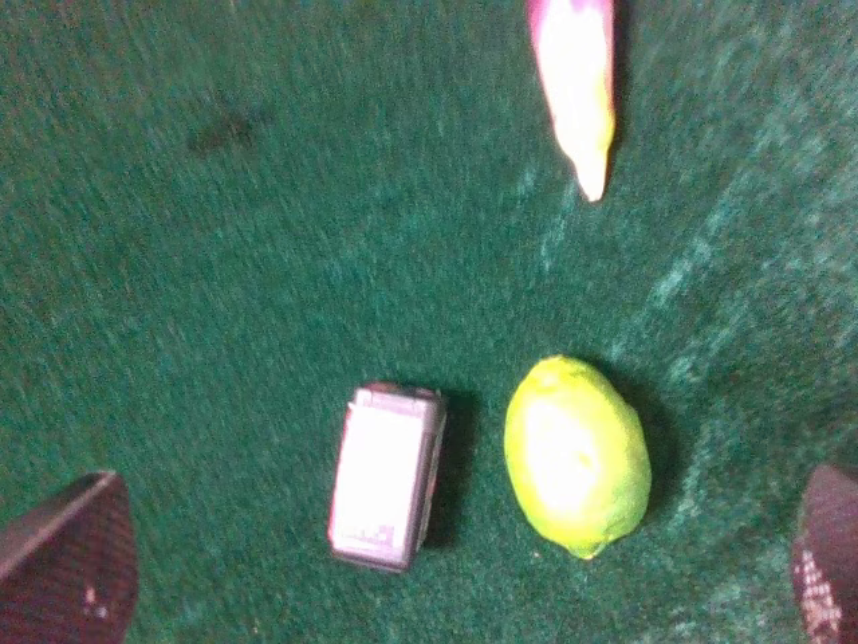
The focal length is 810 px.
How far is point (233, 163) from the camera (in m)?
0.404
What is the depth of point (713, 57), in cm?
38.3
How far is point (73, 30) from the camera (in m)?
0.406
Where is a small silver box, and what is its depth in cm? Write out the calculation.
Position in the image: (394, 423)
Endpoints: (370, 567), (400, 388)
Size in pixels = √((400 - 370)² + (567 - 388)²) = 181 px
True size ≈ 8.1 cm
Distance = focal length · true size / size in pixels = 810 · 8.1 / 181 = 36.2 cm
